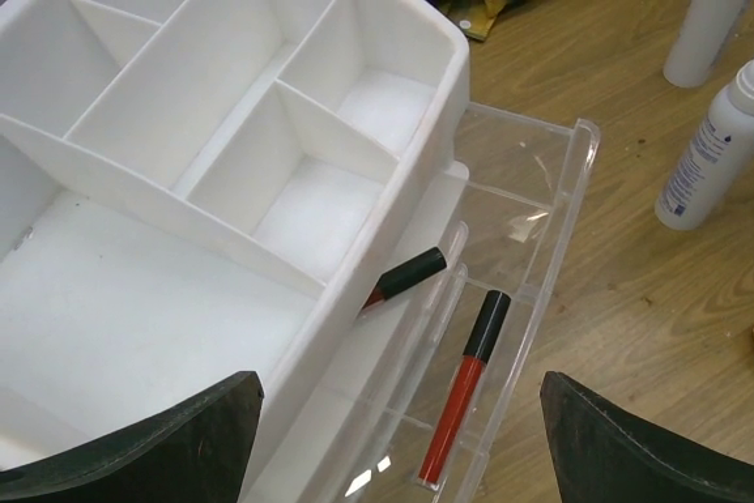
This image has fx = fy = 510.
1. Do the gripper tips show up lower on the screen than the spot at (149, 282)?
yes
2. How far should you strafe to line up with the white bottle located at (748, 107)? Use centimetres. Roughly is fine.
21 cm right
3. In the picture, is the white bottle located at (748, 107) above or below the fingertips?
above
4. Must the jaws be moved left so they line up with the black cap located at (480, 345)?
no
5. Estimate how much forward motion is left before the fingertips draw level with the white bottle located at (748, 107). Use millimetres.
about 225 mm
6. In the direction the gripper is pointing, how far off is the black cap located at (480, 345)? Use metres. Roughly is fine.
about 0.07 m
